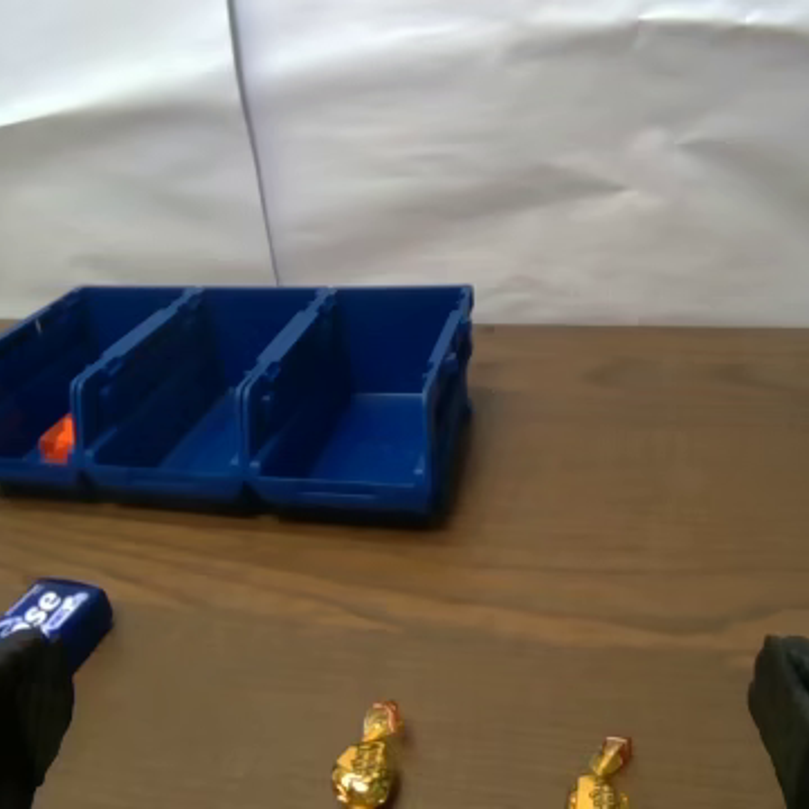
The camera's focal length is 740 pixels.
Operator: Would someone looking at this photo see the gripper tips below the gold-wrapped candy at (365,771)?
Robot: no
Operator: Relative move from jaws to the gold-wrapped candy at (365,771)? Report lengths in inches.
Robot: left by 0.8 inches, down by 6.3 inches, forward by 3.7 inches
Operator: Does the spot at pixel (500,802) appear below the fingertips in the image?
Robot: yes
